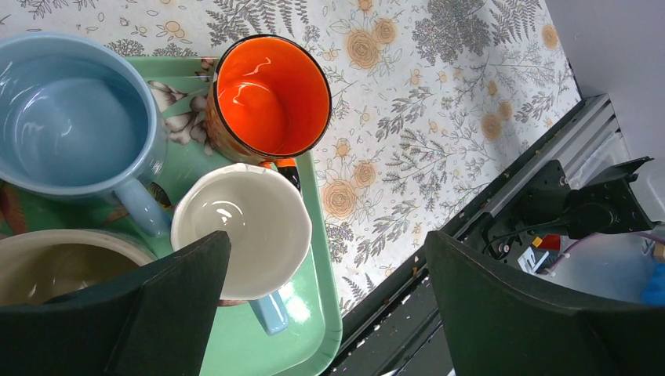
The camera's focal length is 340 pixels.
Query: Which object has the larger distance to the gripper's fingertips, the blue handle located at x=146, y=211 or the orange mug located at x=269, y=107?
1) the blue handle
2) the orange mug
Result: 2
Query: The green tray located at x=243, y=352 stays where it is. Does the blue handle located at x=146, y=211 need to move up or down in the image to get there?
1) down
2) up
Result: 1
Query: On which side of the green tray located at x=243, y=352 does the gripper appear in the picture, right or left?
1) left
2) right
Result: 2
Query: To reach where the blue handle located at x=146, y=211 sits, must the green tray located at x=243, y=352 move closer to the camera or farther from the camera?
1) closer
2) farther
Result: 1
